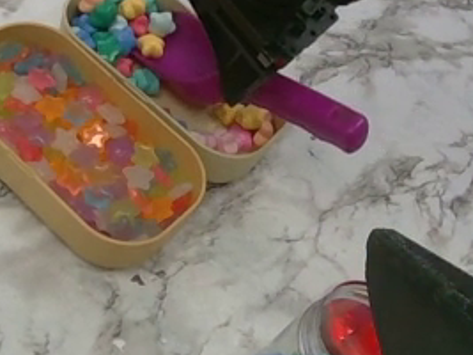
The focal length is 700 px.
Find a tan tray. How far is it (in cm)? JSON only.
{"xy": [107, 252], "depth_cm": 43.4}
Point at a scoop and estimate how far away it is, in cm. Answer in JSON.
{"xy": [186, 68], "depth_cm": 53.8}
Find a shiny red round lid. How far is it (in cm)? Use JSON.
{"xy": [351, 341], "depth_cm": 40.1}
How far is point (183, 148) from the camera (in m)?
0.483
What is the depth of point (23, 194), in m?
0.453
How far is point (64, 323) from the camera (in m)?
0.429
